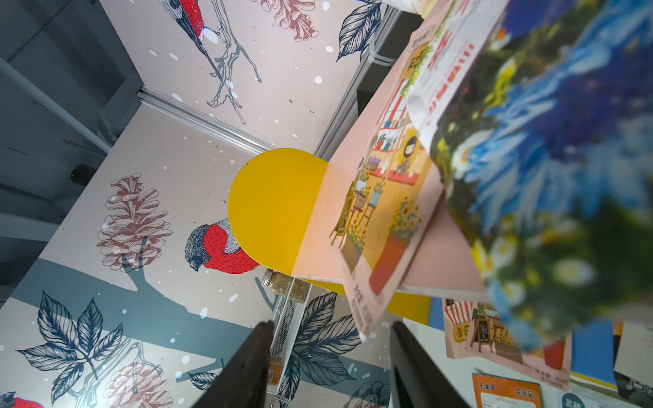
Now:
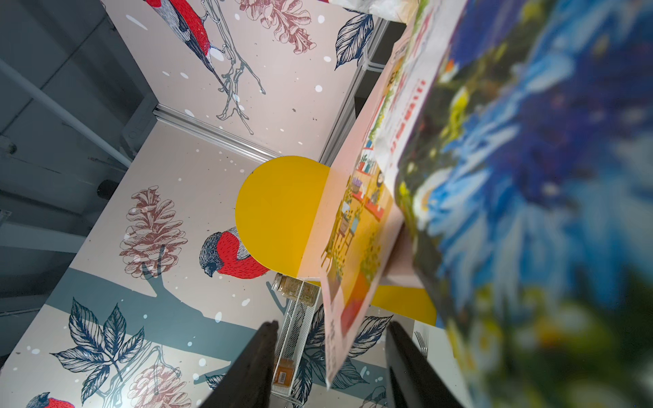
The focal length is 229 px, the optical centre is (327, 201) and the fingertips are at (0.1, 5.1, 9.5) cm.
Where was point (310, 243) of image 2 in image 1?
[307, 239]
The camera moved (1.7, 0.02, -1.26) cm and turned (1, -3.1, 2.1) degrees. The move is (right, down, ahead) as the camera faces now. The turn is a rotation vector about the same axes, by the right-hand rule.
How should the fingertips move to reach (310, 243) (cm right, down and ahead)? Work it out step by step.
Same point in image 1: (307, 239)
Lens distortion: small
With the camera's turn undone = (307, 239) rotated by (-1, 3.1, -2.1) degrees = (321, 243)
Disparity in x = 321 - 310 = 11 px
Pixels from centre = 321 - 327 = -6 px
Depth = (focal length * move right - pixels from centre * move ahead) / disparity = (229 * 1.7 - (-6) * (-1.26)) / 11 = (389.3 - 7.56) / 11 = 381.74 / 11 = 34.7 cm
Right of the camera ~ -2.6 cm
Down from the camera ~ 5.9 cm
From the fingertips = (right, down, depth) - fingertips = (-2.6, 5.9, 34.7) - (0.1, 5.1, 9.5) = (-2.7, 0.8, 25.2) cm
Would the fingertips close on that exact spot? no
